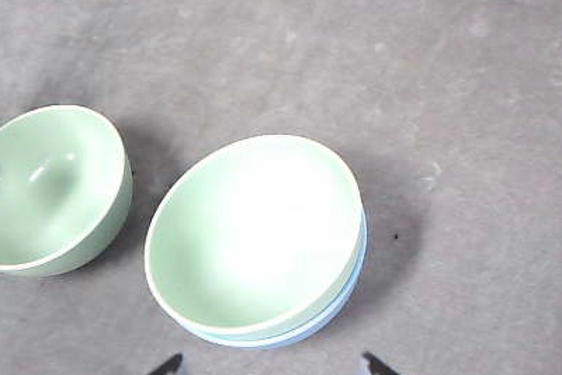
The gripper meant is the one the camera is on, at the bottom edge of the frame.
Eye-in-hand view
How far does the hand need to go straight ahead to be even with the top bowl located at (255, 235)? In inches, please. 11.5 in
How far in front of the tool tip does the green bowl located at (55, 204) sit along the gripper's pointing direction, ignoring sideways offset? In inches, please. 14.4 in
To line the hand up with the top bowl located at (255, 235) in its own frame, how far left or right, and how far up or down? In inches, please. 0.5 in left, then 3.0 in down
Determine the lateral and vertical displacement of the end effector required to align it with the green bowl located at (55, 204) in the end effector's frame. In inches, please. 6.8 in left, then 3.0 in down
